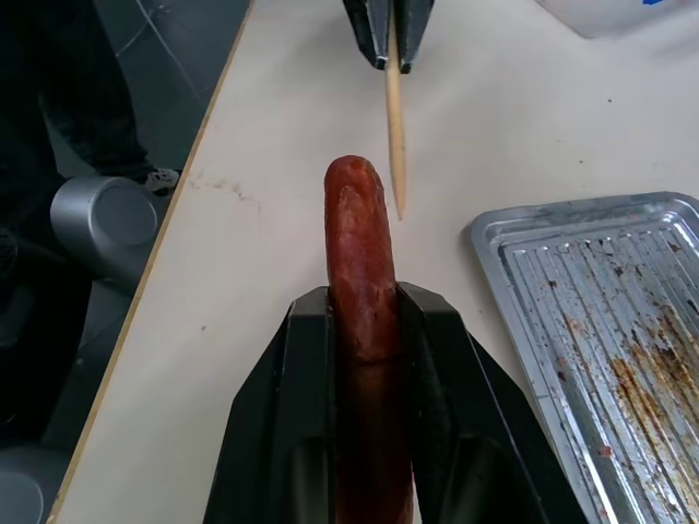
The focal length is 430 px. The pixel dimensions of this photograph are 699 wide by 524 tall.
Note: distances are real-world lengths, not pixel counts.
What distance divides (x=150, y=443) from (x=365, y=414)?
145mm

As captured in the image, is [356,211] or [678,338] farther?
[678,338]

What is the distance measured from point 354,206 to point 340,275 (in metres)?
0.02

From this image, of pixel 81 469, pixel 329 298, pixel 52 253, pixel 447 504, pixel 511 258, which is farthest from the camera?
pixel 52 253

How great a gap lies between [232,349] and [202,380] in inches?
0.74

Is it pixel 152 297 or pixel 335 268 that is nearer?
pixel 335 268

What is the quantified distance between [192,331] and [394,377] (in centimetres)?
15.1

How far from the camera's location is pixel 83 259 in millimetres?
350

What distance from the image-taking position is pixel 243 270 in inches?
8.86

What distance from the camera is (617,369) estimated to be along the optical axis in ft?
0.66

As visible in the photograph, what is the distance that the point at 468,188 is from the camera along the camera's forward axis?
0.854 ft

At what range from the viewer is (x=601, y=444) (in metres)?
0.18

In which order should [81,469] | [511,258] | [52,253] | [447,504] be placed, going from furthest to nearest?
1. [52,253]
2. [511,258]
3. [81,469]
4. [447,504]

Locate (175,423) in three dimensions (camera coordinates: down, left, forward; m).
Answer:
(0.071, 0.074, 0.186)

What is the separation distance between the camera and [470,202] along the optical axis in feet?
0.84

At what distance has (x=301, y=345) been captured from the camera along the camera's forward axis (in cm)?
7.1

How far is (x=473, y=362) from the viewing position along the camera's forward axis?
67 millimetres

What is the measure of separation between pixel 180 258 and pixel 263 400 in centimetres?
17.7

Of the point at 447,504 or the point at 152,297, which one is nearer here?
the point at 447,504

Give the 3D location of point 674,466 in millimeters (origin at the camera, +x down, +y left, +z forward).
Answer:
(89, -143, 185)

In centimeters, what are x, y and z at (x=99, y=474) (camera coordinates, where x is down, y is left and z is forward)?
(8.8, 10.1, 17.5)

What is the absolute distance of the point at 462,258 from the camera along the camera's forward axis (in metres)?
0.23

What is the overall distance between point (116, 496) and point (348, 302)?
154mm
